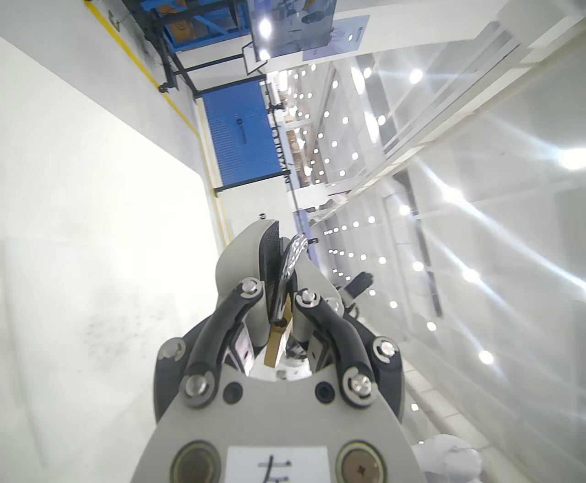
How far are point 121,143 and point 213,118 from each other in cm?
343.0

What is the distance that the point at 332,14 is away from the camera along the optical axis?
191.8cm

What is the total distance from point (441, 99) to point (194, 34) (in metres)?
5.258

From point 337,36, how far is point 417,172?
482.2 cm

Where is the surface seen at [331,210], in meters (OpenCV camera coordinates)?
(1.979, -1.342, 9.231)

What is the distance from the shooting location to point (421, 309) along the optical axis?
693.4 centimetres

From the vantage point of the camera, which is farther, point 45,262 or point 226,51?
point 226,51

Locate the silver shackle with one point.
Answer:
(291, 254)

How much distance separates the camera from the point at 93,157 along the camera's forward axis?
0.279 m

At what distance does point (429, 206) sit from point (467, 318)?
3153 millimetres

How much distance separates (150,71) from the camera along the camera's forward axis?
1914 mm

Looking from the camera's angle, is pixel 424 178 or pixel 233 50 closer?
pixel 233 50

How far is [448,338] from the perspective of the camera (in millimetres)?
6123

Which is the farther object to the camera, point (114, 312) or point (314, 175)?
point (314, 175)

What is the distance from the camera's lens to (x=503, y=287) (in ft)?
15.341

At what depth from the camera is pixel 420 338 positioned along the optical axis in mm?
7146

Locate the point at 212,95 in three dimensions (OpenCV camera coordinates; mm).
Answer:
(-1084, -2198, 3208)

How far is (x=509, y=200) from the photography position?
4359 mm
